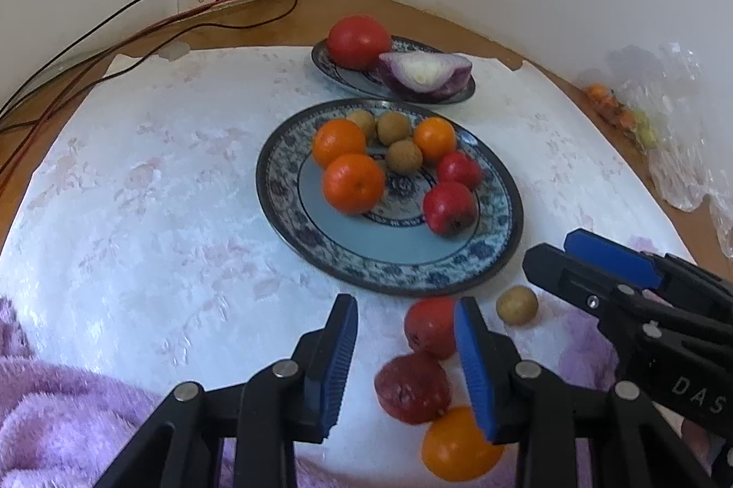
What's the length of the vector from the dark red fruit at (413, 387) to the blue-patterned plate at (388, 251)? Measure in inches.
3.3
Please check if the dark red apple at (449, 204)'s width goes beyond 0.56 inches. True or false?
true
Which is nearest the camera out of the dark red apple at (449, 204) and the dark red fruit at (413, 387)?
dark red fruit
